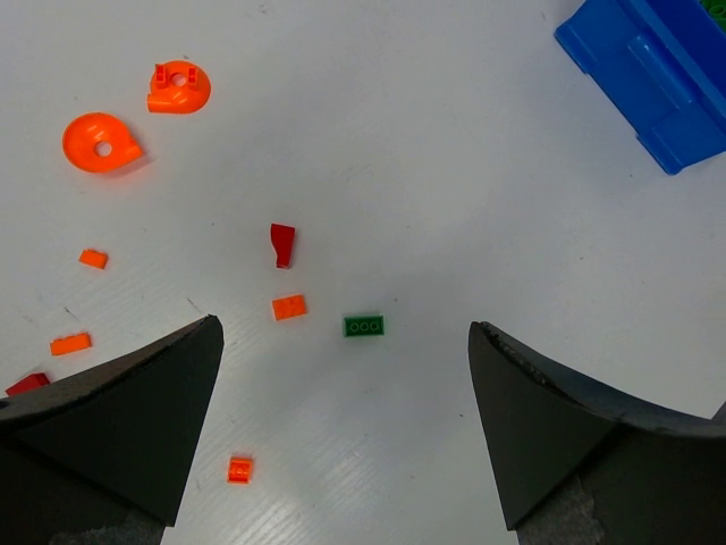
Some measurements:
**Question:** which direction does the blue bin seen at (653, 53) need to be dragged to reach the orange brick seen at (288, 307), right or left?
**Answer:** left

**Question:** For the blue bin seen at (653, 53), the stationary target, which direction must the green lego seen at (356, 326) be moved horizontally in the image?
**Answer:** right

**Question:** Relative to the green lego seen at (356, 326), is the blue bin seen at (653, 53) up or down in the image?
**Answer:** up

